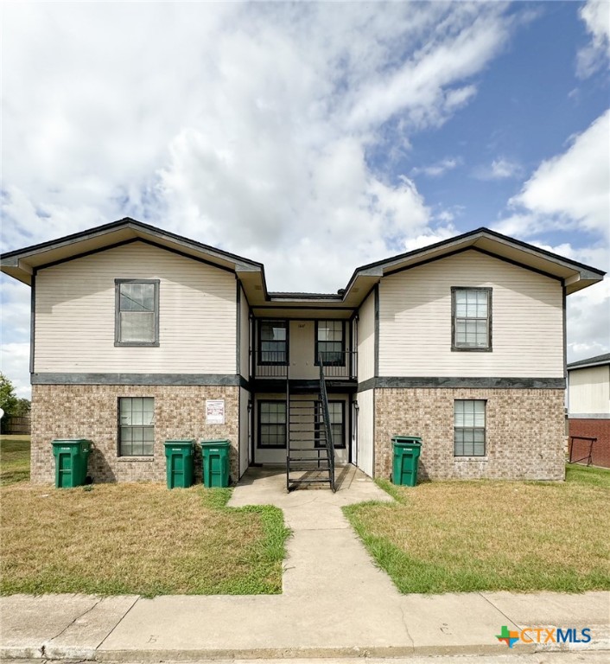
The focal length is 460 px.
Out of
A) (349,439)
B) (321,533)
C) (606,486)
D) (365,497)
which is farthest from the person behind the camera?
(349,439)

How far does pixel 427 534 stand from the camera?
7402 millimetres

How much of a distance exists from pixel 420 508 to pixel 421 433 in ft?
10.7

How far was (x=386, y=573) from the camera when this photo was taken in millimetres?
5930

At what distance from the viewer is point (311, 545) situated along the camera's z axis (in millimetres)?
7070

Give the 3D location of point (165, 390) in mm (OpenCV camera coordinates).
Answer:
(-3637, 1520, 11922)

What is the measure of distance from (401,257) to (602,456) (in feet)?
39.7

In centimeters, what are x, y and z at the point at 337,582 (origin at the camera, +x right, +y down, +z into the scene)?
(40, 312, 570)

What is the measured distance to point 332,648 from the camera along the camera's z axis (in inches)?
167

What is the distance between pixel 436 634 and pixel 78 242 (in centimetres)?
1111

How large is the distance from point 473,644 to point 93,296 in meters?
11.3

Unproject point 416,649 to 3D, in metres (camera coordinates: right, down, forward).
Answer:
(1.03, 2.95, 4.25)

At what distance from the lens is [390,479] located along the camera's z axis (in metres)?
11.9

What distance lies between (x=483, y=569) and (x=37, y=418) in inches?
428

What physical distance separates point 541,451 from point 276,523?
8157mm

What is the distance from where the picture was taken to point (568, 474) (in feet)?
46.3

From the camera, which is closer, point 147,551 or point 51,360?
point 147,551

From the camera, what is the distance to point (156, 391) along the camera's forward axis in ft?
39.1

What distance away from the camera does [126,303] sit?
12.1 meters

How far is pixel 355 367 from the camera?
15.6m

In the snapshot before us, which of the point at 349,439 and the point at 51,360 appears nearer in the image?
the point at 51,360

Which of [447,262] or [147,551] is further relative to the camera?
[447,262]

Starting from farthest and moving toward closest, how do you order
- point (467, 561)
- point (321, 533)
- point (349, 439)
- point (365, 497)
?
point (349, 439) → point (365, 497) → point (321, 533) → point (467, 561)
